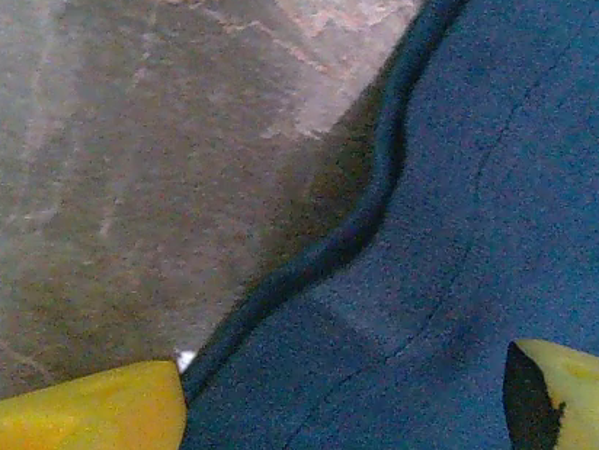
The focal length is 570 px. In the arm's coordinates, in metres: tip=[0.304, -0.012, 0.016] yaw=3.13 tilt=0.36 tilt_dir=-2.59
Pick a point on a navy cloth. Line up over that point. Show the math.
Navy cloth: at (586, 187)
Spot straight below the gripper: (332, 360)
Offset right in the image ≈ 0.049 m
Offset up in the image ≈ 0.026 m
Image right, in the arm's axes = (cos(yaw), sin(yaw)) = (cos(3.13), sin(3.13)) = (-1.000, 0.012)
Image up, in the arm's axes = (-sin(yaw), cos(yaw)) = (-0.012, -1.000)
Move = offset right · image right + offset up · image up = 0.049 · (-1.000, 0.012) + 0.026 · (-0.012, -1.000) = (-0.049, -0.025) m
Target = tip + move = (0.304, -0.012) + (-0.049, -0.025) = (0.255, -0.037) m
Distance to move = √((-0.049)² + (-0.025)²) = 0.055 m
Lined up already (within 0.02 m)? 0.055 ≥ 0.02, so no
